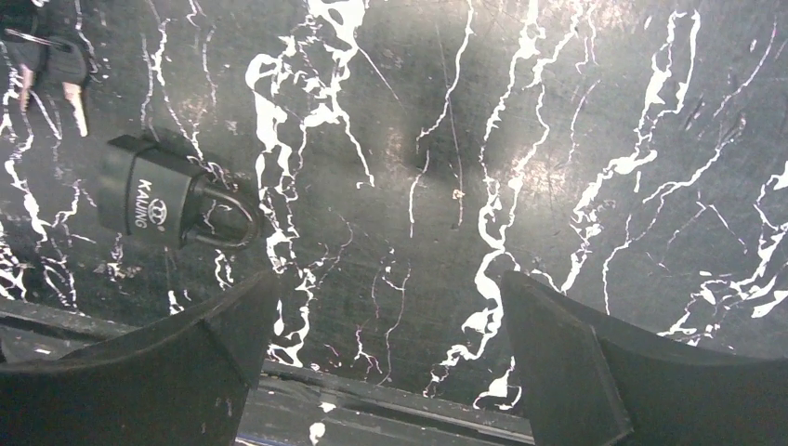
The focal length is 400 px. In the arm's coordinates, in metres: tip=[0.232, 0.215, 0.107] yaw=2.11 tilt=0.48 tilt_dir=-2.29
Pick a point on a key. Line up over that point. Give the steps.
Key: pixel (67, 62)
Where the gripper would land: (404, 193)
Error right in the picture ~ -0.185 m
Error up in the picture ~ 0.070 m
Picture right, in the arm's axes = (cos(yaw), sin(yaw)) = (cos(2.11), sin(2.11)) = (-0.513, 0.858)
Picture up, in the arm's axes = (-sin(yaw), cos(yaw)) = (-0.858, -0.513)
Move = error right * picture right + error up * picture up = -0.185 * (-0.513, 0.858) + 0.070 * (-0.858, -0.513) = (0.035, -0.195) m
Goal = tip + move = (0.232, 0.215) + (0.035, -0.195) = (0.267, 0.020) m
Distance to move = sqrt(0.035**2 + (-0.195)**2) = 0.198 m
Lined up already (within 0.02 m)? 0.198 >= 0.02, so no
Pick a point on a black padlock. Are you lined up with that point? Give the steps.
Black padlock: pixel (157, 186)
Where the gripper would land: (404, 193)
Error right in the picture ~ -0.134 m
Error up in the picture ~ 0.007 m
Picture right, in the arm's axes = (cos(yaw), sin(yaw)) = (cos(2.11), sin(2.11)) = (-0.513, 0.858)
Picture up, in the arm's axes = (-sin(yaw), cos(yaw)) = (-0.858, -0.513)
Move = error right * picture right + error up * picture up = -0.134 * (-0.513, 0.858) + 0.007 * (-0.858, -0.513) = (0.063, -0.119) m
Goal = tip + move = (0.232, 0.215) + (0.063, -0.119) = (0.295, 0.096) m
Distance to move = sqrt(0.063**2 + (-0.119)**2) = 0.135 m
Lined up (within 0.02 m)? 0.135 >= 0.02, so no
